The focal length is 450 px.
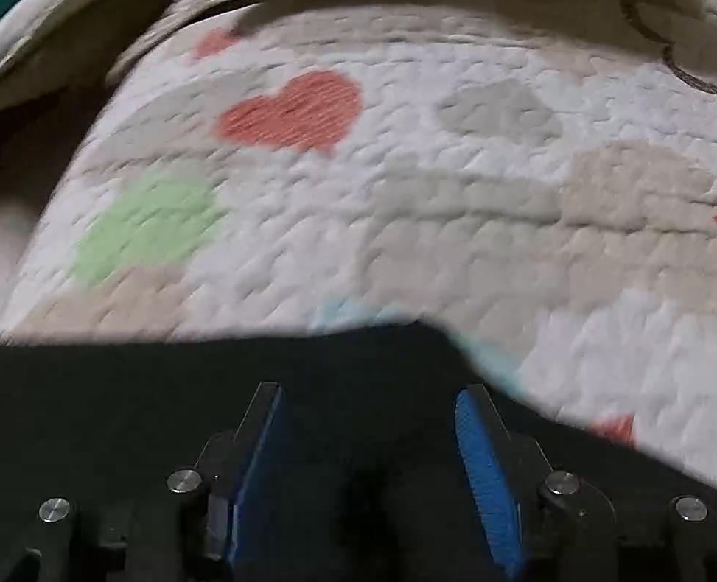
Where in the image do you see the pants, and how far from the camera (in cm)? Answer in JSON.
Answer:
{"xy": [197, 395], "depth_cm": 17.9}

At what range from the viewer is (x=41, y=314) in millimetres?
225

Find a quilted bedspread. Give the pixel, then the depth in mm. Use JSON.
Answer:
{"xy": [449, 180], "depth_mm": 226}

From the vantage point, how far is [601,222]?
0.660 feet

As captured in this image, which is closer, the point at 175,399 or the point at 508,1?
the point at 175,399

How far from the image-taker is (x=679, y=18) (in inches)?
9.55

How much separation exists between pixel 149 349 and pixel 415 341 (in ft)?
0.396

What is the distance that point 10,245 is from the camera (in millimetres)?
779

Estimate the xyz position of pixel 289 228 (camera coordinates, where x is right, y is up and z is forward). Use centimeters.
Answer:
(-3.5, 3.2, 22.7)

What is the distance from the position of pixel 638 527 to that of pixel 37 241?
359 millimetres

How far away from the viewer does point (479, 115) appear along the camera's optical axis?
0.797 ft

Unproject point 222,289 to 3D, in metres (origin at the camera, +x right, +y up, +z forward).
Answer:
(-0.067, 0.000, 0.216)

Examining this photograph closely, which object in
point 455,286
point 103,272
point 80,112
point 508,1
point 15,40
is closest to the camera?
point 455,286

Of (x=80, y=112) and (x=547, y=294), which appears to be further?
(x=80, y=112)

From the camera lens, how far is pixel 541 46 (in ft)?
0.854

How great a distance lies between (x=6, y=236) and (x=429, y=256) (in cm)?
102.0

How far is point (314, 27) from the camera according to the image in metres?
0.292

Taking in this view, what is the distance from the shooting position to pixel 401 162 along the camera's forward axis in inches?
9.26

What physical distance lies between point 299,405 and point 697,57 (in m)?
0.356
